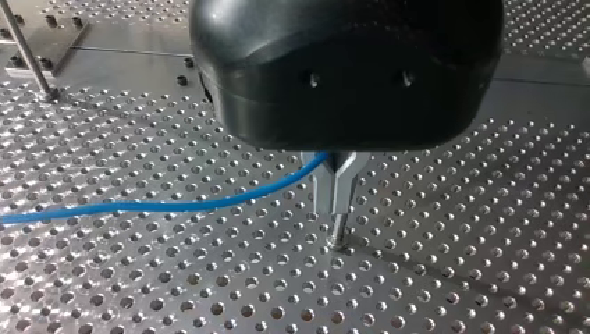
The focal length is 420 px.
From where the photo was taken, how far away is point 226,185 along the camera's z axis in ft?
1.141

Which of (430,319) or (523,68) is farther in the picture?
(523,68)

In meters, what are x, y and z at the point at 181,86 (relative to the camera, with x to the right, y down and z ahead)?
(-0.118, -0.090, 0.427)

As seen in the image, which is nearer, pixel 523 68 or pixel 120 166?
pixel 120 166

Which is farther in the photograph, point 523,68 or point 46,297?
point 523,68

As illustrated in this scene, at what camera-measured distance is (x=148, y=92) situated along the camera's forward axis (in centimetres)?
42.0

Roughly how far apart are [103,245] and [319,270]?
0.157 m

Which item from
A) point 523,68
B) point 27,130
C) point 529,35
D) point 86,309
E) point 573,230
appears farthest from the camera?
point 529,35

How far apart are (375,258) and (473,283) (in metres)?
0.071

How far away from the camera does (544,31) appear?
529 millimetres

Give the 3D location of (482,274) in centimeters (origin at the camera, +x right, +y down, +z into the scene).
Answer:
(13.3, 7.1, 30.8)

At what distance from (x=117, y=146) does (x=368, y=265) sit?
0.236 meters

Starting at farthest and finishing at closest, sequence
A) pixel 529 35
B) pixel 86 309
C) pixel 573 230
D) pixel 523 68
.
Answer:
pixel 529 35
pixel 523 68
pixel 573 230
pixel 86 309

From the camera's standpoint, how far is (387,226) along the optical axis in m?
0.336

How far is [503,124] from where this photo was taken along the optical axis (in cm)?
41.3

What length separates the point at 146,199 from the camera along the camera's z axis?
1.100 feet

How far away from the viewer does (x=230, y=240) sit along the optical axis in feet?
1.035

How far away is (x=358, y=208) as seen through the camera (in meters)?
0.340

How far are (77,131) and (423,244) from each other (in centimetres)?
31.3

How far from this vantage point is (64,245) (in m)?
0.312

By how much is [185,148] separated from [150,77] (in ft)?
0.364

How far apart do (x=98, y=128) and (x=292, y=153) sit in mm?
180

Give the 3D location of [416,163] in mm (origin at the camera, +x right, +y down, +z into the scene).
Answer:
(104, -11, 374)
